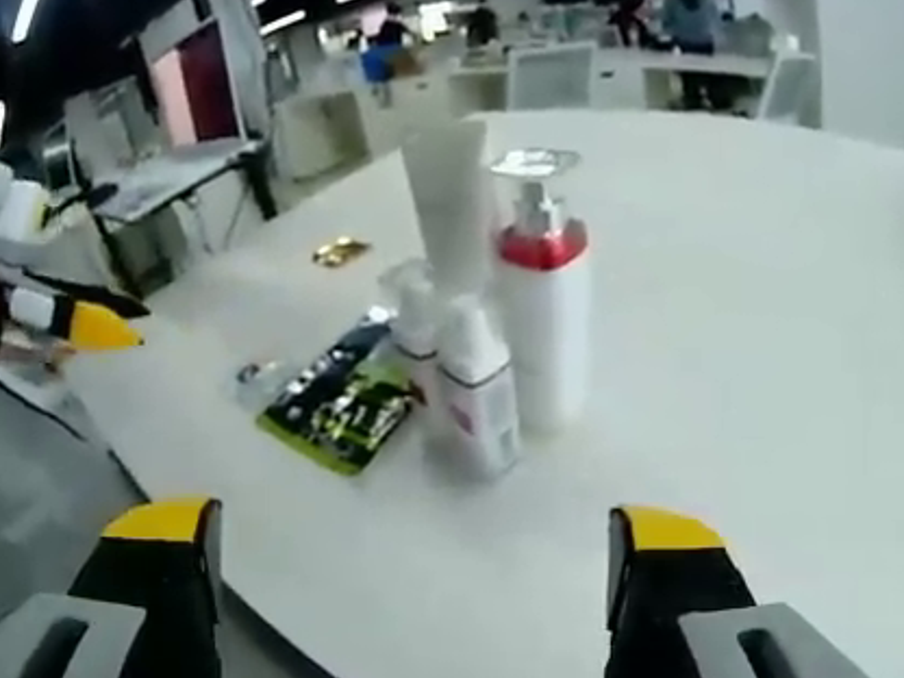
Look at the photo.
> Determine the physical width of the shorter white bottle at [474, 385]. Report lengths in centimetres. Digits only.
3.5
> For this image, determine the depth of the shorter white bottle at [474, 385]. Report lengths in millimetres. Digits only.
204
